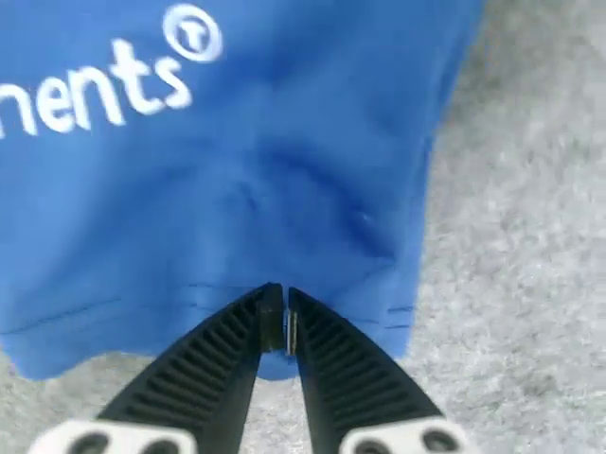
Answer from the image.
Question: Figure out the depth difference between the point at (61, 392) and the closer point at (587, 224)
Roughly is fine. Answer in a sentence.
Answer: The distance from the camera to the point at (61, 392) exceeds that to the point at (587, 224) by 40 millimetres.

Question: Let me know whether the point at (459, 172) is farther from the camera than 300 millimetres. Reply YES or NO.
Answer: NO.

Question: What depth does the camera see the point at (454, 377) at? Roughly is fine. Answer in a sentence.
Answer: The image puts the point at (454, 377) at a depth of 179 millimetres.

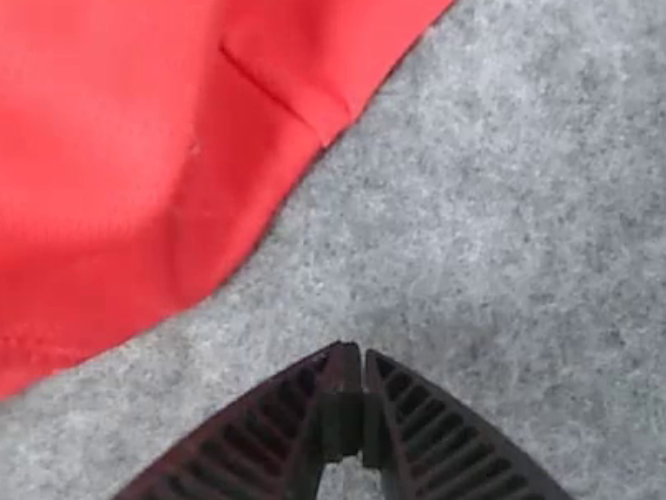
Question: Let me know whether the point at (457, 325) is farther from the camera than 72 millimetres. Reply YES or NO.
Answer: YES.

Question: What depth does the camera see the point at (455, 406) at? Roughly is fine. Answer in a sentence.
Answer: The image puts the point at (455, 406) at a depth of 108 millimetres.

